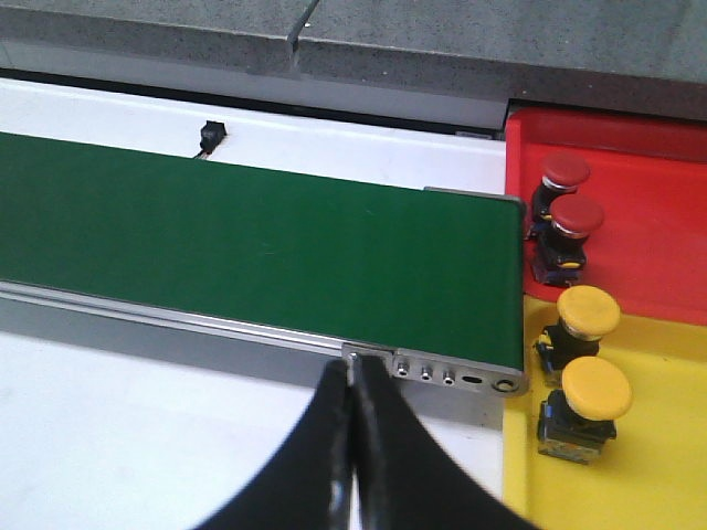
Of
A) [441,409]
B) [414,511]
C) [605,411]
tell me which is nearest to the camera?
[414,511]

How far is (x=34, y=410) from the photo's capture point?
1.254 feet

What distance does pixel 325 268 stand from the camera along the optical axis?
1.233 ft

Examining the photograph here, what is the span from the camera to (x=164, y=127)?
0.606 meters

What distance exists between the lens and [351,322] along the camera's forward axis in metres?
0.346

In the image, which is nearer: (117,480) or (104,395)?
(117,480)

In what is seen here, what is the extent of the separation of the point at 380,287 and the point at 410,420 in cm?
27.8

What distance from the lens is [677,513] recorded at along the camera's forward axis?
0.328 meters

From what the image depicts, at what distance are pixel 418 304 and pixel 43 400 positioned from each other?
27.2 cm

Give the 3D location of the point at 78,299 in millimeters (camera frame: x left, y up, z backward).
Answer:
(180, -32, -365)

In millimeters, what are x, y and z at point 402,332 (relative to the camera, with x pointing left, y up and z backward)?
(-33, -50, -340)

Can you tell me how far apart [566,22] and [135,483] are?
1.854ft

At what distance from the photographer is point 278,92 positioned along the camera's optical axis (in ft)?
1.990

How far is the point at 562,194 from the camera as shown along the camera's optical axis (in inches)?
17.19

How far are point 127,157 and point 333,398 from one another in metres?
0.421

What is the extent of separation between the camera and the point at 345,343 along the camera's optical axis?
1.110ft

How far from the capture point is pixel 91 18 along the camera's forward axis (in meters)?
0.576

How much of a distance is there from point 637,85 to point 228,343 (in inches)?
16.82

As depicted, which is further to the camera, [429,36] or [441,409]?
[429,36]

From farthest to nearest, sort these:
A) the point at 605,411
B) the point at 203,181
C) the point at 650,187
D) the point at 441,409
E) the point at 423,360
the point at 650,187 > the point at 203,181 > the point at 441,409 > the point at 423,360 > the point at 605,411

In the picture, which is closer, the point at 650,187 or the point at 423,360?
the point at 423,360

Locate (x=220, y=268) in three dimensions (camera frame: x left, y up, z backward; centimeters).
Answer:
(9.0, -1.2, -37.6)

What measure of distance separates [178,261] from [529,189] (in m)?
0.331
